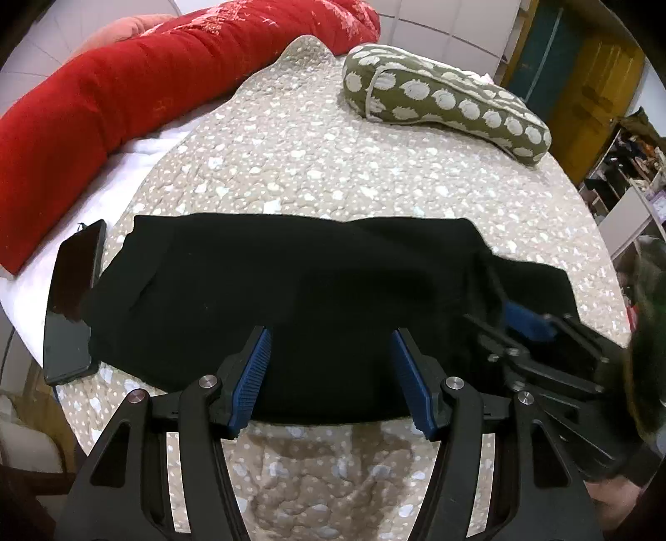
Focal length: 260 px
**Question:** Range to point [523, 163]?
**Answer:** 36.7 cm

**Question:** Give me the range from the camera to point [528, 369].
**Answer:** 9.1 cm

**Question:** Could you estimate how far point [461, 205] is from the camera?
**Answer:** 25.4 cm

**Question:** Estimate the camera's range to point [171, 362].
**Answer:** 11.9 cm

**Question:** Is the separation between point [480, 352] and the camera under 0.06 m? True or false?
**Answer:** false

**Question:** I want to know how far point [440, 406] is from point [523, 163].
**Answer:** 52.8 cm

